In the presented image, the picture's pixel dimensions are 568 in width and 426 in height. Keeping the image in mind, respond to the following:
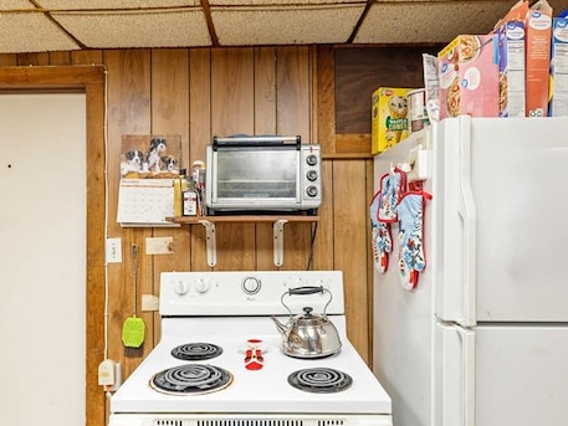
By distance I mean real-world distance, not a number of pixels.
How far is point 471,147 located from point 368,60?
0.88 metres

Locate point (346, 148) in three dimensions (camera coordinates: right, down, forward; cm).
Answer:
(26, -27, 193)

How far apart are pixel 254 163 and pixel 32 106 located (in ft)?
3.53

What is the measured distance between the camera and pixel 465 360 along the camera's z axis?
1194 millimetres

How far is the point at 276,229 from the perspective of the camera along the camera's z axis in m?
1.89

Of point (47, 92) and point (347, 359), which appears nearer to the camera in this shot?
point (347, 359)

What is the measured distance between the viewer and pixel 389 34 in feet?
6.10

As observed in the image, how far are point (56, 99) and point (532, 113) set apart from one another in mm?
1815

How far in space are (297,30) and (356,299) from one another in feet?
3.68

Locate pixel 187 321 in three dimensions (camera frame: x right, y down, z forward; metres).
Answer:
(-0.40, 0.44, 1.78)

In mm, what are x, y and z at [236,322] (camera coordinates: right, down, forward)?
(-193, 443, 1789)

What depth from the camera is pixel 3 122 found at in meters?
1.92

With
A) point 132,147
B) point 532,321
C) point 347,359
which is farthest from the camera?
point 132,147

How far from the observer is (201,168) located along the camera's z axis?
1.81 metres

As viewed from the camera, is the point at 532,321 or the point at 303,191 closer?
the point at 532,321

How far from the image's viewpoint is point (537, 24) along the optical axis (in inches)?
52.1

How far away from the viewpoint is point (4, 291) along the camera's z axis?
6.25 feet

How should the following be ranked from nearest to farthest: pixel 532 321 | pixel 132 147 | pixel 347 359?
pixel 532 321, pixel 347 359, pixel 132 147

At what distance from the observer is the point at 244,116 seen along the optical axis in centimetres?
192

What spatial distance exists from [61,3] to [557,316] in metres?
1.76

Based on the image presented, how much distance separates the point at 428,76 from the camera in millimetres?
1576

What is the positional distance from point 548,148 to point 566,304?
405 mm
